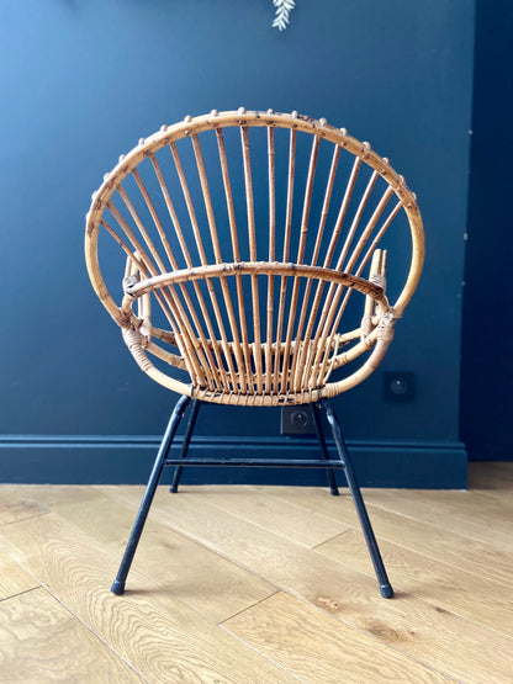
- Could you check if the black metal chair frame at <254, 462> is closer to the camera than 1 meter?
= No.
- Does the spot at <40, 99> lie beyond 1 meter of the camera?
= Yes.
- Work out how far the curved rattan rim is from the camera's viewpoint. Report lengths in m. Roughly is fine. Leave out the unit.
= 1.5
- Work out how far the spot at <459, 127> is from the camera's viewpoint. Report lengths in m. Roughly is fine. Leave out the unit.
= 2.3
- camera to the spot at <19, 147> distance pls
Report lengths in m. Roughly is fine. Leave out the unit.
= 2.3
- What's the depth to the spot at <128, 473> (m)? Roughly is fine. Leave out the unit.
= 2.3
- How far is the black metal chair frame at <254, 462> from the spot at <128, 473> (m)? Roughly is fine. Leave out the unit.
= 0.7
